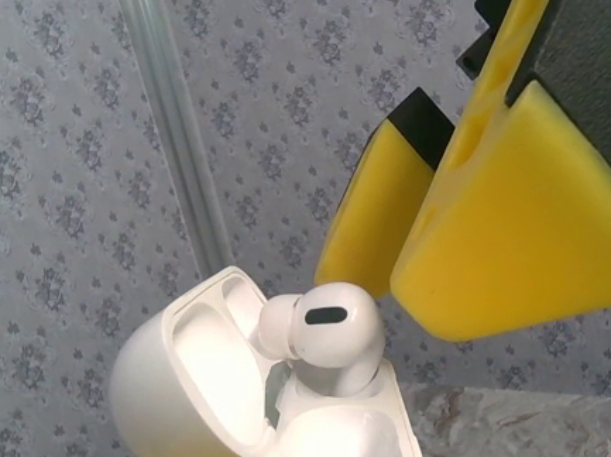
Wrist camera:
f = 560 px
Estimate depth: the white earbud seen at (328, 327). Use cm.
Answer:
7.0
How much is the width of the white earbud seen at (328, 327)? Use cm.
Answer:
1.8
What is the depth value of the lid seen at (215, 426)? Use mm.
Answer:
60
